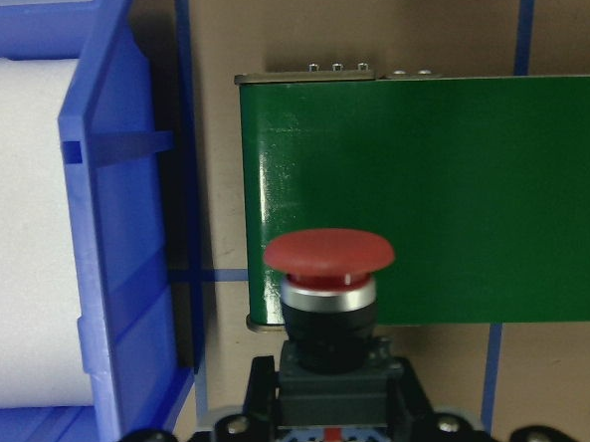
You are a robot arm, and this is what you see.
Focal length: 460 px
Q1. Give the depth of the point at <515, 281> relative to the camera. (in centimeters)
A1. 28.9 cm, roughly.

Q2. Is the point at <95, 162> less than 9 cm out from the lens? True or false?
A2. False

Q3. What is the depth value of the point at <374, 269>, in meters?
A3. It's about 0.143 m away.

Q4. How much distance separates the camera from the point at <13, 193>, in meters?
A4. Approximately 0.322 m.

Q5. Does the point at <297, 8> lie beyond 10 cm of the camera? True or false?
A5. True

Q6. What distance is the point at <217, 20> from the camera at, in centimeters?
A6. I'd say 32.5 cm.

